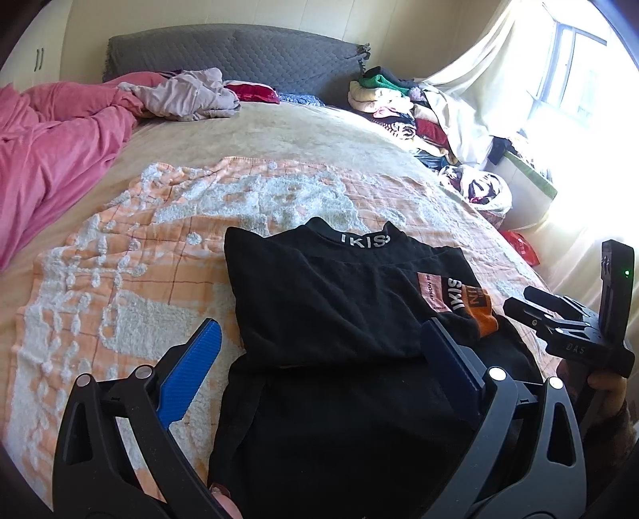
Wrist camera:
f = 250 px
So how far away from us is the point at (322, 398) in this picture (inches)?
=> 7.1 inches
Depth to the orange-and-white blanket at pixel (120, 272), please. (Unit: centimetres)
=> 22.2 centimetres
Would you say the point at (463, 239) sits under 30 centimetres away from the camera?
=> no
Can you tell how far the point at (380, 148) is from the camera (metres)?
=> 0.888 metres
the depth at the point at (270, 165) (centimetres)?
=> 52.5 centimetres
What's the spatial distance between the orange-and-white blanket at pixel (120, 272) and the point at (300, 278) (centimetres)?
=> 21.9 centimetres
